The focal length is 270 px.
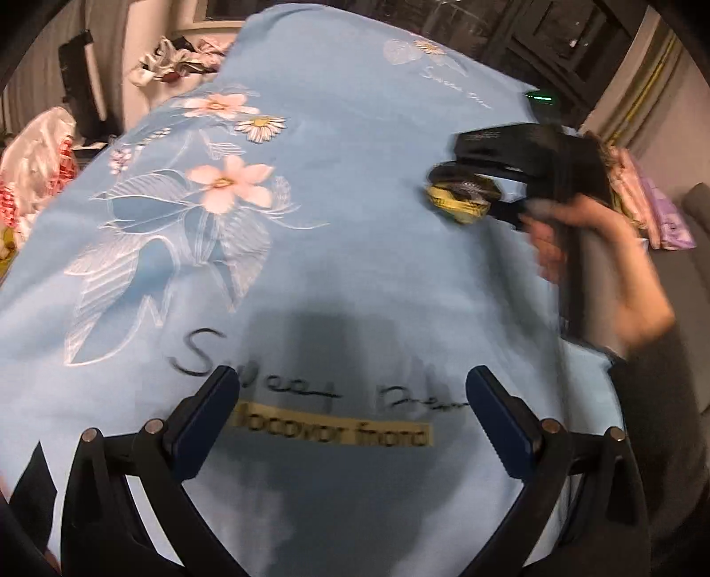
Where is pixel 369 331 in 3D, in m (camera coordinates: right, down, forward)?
(0.008, 0.023, 0.153)

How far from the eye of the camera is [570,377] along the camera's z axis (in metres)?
0.18

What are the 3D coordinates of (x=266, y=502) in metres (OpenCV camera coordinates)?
(-0.039, 0.092, 0.087)

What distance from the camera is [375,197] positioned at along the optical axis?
0.23 metres

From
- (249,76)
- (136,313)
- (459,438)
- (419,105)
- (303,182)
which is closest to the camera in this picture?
(136,313)

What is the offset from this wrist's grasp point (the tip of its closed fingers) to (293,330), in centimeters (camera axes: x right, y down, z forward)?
(-3.2, -1.4, 0.8)

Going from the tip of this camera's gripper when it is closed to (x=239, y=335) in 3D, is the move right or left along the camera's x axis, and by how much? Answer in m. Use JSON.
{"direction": "left", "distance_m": 0.058}

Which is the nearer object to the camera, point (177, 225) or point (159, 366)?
point (159, 366)

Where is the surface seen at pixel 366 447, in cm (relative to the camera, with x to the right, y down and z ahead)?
(0.5, 7.6, 11.6)

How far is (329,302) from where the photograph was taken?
0.16 metres

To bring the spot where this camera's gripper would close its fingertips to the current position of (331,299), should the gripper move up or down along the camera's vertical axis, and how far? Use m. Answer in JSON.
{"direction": "up", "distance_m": 0.030}

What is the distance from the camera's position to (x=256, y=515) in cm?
8.2

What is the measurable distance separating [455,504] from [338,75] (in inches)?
21.82

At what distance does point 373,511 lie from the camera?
0.10 m

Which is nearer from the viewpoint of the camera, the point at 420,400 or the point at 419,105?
the point at 420,400

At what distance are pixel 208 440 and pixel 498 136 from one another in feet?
0.75

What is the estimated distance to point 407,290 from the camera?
18.0 cm

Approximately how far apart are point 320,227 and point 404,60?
0.43 m

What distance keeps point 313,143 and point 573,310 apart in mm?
271

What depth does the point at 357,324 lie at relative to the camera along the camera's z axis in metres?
0.15

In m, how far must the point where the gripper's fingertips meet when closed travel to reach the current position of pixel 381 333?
0.03

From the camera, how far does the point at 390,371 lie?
0.14 metres

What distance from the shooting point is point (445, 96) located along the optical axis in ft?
1.30

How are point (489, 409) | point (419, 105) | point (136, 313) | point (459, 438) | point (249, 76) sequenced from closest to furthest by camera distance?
point (489, 409)
point (136, 313)
point (459, 438)
point (249, 76)
point (419, 105)

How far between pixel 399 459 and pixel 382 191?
21.5cm

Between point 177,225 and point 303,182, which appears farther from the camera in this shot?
point 303,182

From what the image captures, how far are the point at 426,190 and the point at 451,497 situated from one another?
0.892ft
